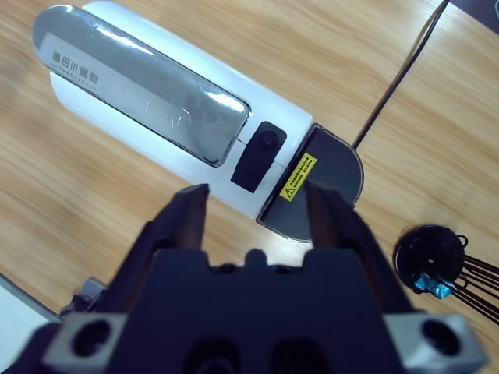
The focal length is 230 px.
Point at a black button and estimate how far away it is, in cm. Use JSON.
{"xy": [261, 152], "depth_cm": 15.9}
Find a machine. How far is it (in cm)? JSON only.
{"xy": [157, 102], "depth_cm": 16.1}
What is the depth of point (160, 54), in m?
0.163
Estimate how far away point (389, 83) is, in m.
0.355
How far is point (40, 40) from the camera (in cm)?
15.9
